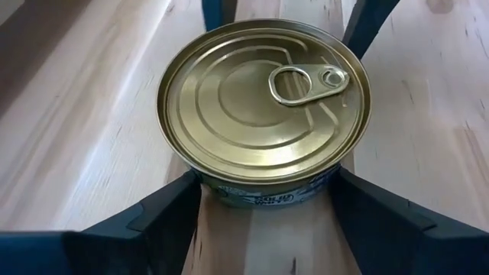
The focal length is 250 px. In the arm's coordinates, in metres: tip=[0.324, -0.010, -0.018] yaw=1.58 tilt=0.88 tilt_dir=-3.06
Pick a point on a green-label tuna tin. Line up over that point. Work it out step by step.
Green-label tuna tin: pixel (263, 101)
Going straight down, the gripper lands at: (269, 182)
Error right in the picture ~ -0.001 m
Error up in the picture ~ 0.017 m
Picture right, in the arm's axes = (cos(yaw), sin(yaw)) = (cos(1.58), sin(1.58)) = (-0.009, 1.000)
Picture up, in the arm's axes = (-sin(yaw), cos(yaw)) = (-1.000, -0.009)
Move = error right * picture right + error up * picture up = -0.001 * (-0.009, 1.000) + 0.017 * (-1.000, -0.009) = (-0.017, -0.001) m
New position = tip + move = (0.324, -0.010) + (-0.017, -0.001) = (0.307, -0.011) m
Distance to move = sqrt((-0.017)**2 + (-0.001)**2) = 0.017 m
Lined up to begin with (within 0.02 m)? 0.017 < 0.02, so yes
